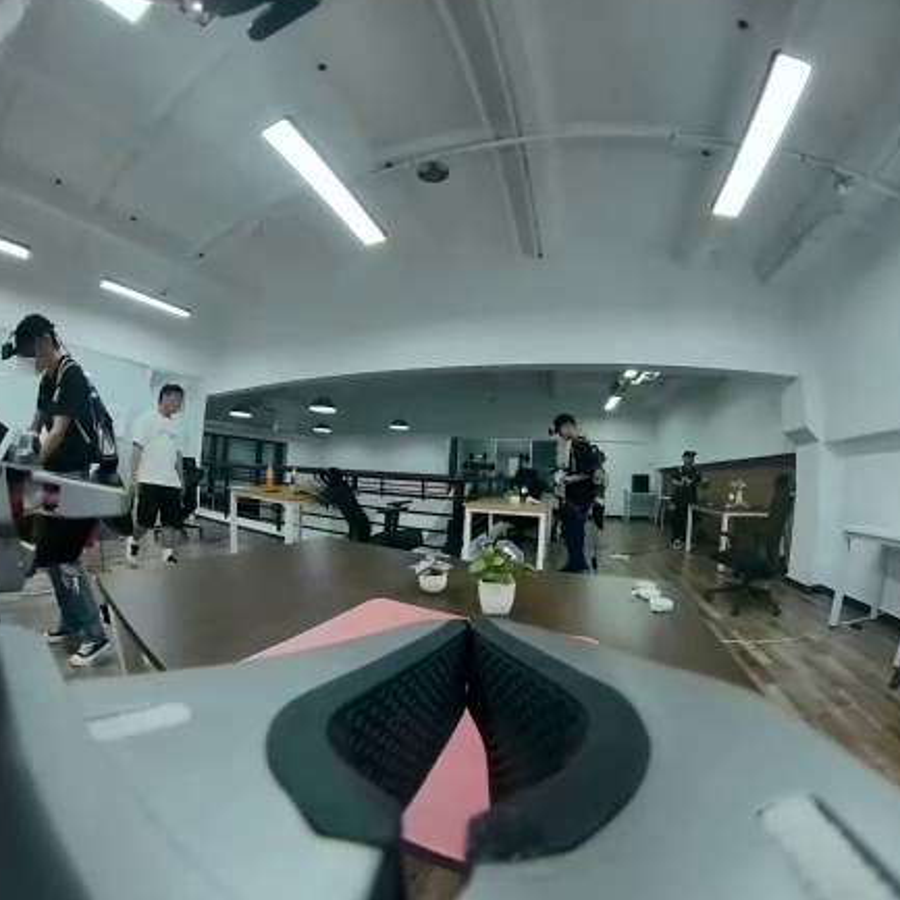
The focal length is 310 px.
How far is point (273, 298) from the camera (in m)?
3.772
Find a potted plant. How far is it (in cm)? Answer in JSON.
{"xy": [499, 564], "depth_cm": 54.8}
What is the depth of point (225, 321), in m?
4.074
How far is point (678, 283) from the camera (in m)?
2.430
